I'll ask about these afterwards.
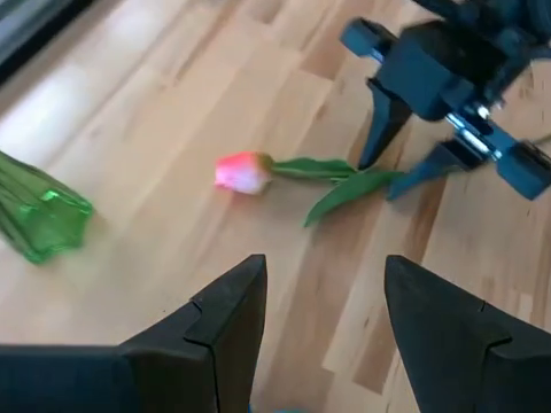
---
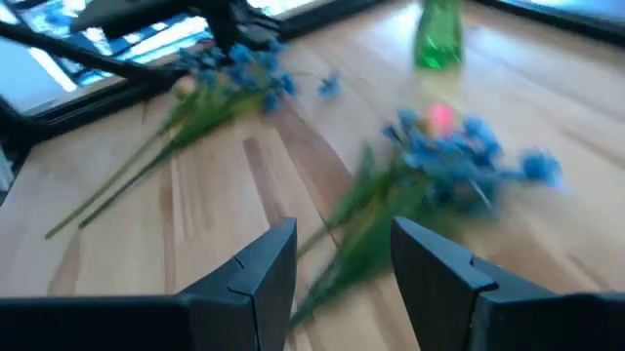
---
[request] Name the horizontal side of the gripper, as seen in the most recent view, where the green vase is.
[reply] right
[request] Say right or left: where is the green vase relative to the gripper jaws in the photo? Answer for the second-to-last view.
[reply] left
